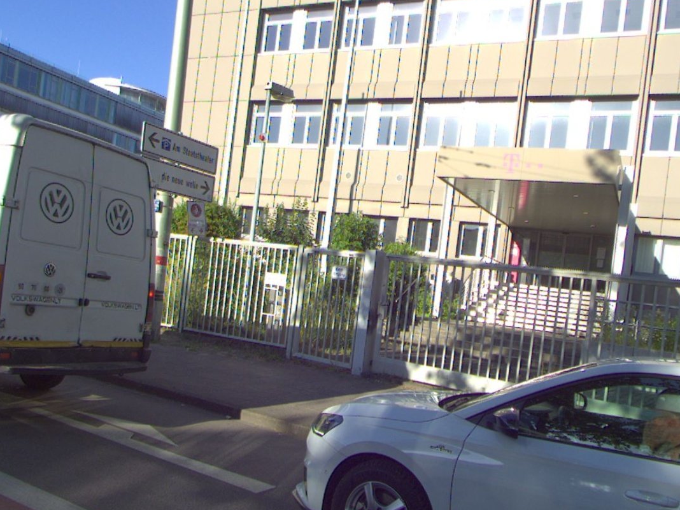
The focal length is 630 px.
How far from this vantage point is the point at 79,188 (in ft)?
19.2

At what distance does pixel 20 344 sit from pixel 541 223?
21.7 metres

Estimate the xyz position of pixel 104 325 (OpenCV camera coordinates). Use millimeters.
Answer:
(-2284, 653, 6076)

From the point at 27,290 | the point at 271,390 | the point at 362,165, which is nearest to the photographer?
the point at 27,290

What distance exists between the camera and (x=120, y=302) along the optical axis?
6.25 m

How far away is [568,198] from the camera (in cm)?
1836

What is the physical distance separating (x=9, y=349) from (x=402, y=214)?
24315 mm

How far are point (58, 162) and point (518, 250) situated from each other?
22.7m

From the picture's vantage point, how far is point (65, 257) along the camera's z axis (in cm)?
571

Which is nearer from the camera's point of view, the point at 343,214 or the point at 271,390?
the point at 271,390

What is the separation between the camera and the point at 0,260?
5.18 metres

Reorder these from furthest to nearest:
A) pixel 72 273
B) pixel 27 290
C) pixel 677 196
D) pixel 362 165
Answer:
pixel 362 165, pixel 677 196, pixel 72 273, pixel 27 290

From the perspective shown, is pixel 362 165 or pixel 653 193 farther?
pixel 362 165

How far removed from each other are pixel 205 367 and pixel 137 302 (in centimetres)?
332

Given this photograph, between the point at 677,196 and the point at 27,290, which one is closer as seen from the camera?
the point at 27,290

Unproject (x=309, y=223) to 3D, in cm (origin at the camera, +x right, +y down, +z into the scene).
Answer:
(-153, -147, 3087)

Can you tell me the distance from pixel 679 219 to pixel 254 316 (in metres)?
17.9

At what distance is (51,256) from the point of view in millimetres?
5576

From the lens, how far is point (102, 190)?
6100 mm

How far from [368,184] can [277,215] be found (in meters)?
5.32

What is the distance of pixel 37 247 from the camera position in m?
5.44

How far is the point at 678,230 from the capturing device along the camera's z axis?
23711 mm

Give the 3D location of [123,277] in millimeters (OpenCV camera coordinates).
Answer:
(-2163, 219, 6301)
